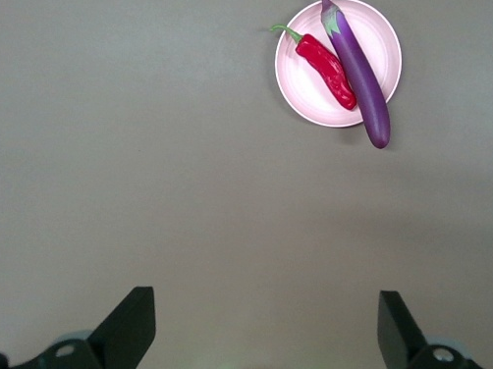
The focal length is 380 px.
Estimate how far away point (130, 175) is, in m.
0.669
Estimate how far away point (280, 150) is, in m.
0.652
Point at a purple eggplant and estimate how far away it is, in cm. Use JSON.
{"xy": [362, 80], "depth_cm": 56.3}
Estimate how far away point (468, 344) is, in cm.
69.6
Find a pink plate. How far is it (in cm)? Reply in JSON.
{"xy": [301, 85], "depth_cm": 62.5}
